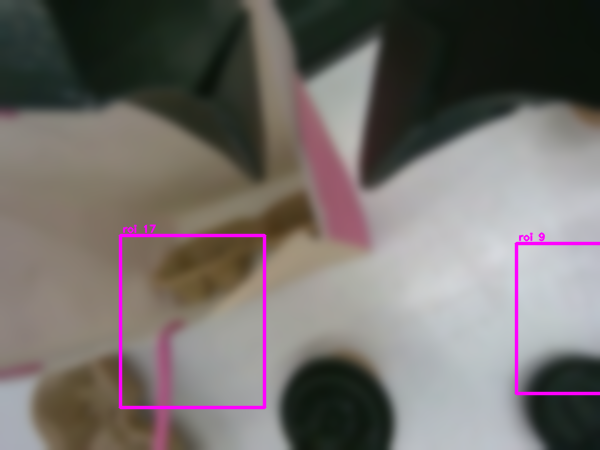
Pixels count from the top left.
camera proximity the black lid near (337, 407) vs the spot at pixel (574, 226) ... the black lid near (337, 407)
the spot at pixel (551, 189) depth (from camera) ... 346 millimeters
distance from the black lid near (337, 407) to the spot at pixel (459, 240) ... 197 millimeters
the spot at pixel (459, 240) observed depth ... 361 millimeters
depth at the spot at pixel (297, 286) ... 396 millimeters
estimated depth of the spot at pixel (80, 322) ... 270 millimeters
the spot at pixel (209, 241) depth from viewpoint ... 412 millimeters
